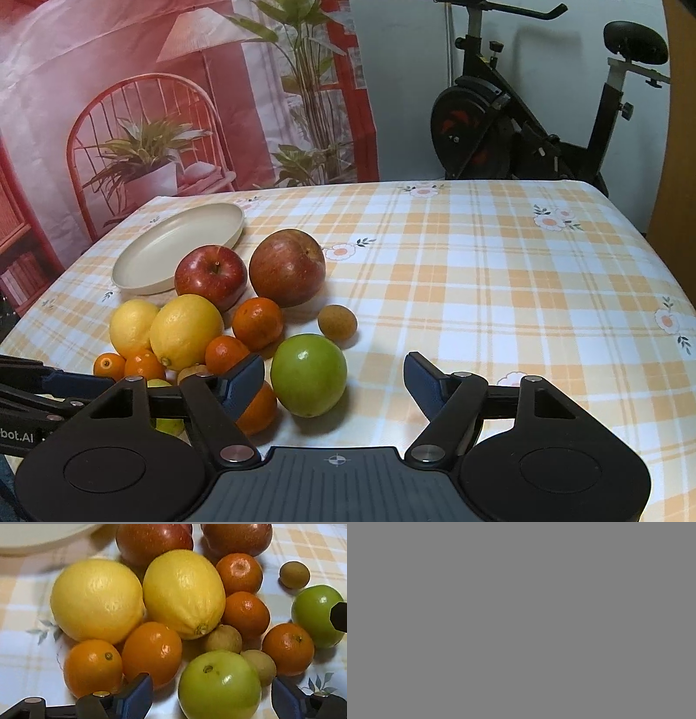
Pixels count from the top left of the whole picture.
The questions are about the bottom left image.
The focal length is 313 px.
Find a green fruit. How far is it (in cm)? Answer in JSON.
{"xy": [220, 689], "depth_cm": 14.7}
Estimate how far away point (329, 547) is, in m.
0.35
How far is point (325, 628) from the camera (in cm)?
22.2
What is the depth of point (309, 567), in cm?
31.5
